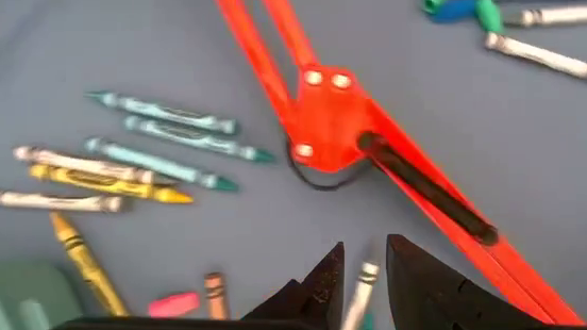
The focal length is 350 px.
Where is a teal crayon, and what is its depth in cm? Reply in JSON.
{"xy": [100, 146], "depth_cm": 19.8}
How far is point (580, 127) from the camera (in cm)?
21.7
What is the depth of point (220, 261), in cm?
20.2
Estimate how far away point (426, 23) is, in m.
0.217
